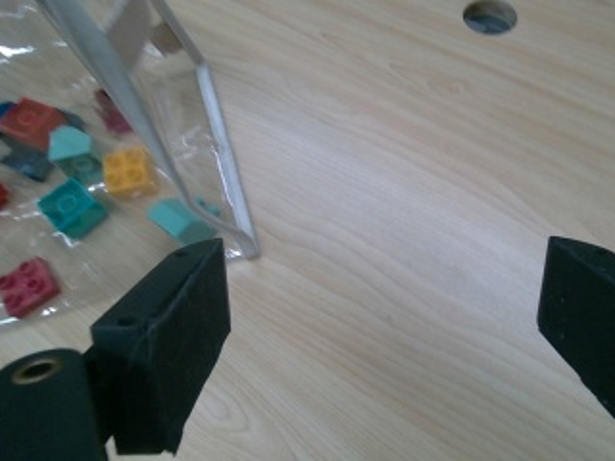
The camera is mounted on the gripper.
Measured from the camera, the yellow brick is 31.1 cm away.
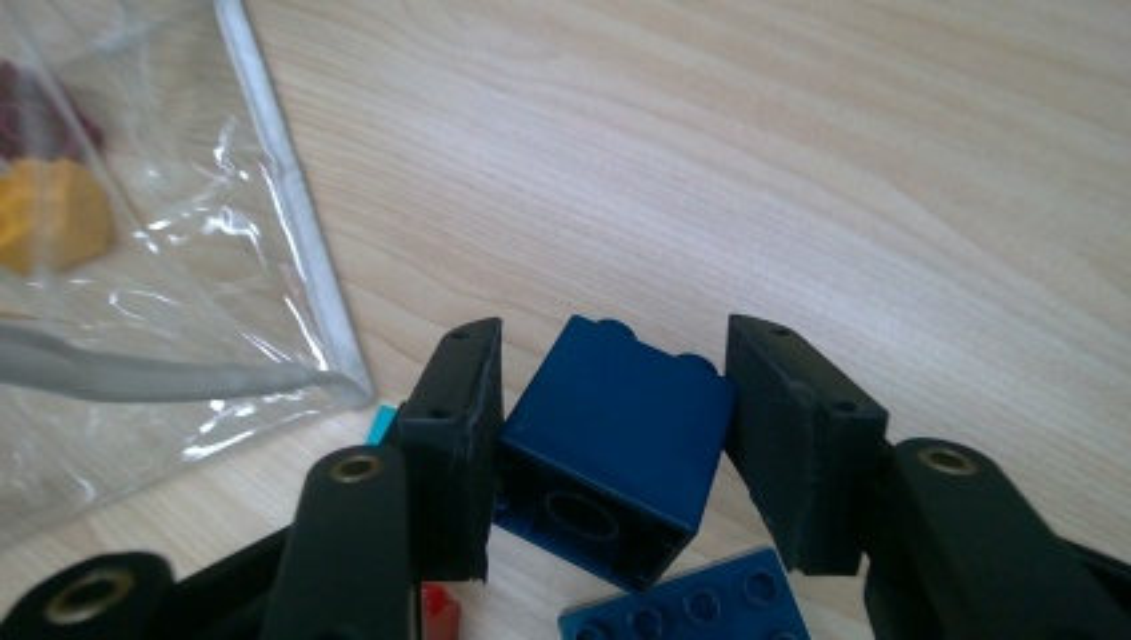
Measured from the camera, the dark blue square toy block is 8.9 cm away.
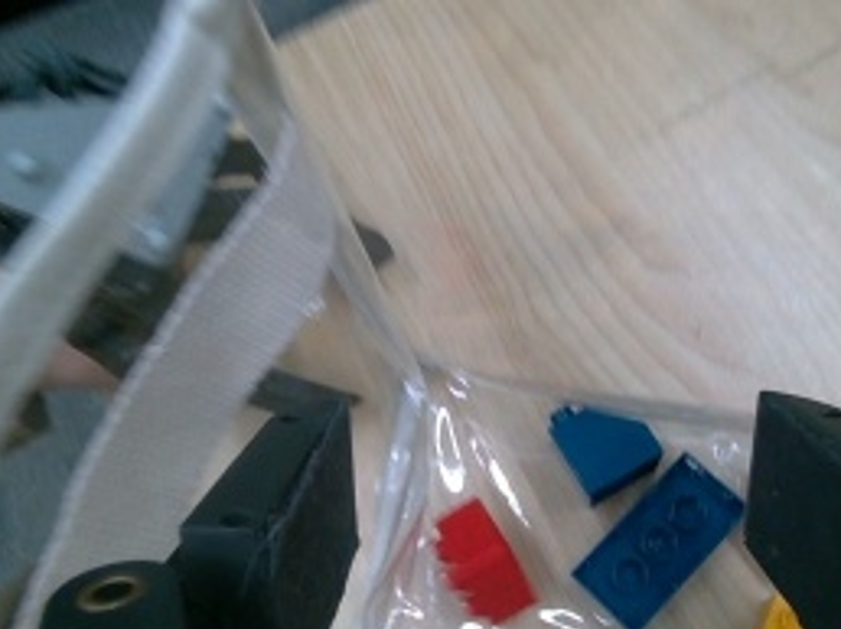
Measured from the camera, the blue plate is 26.0 cm away.
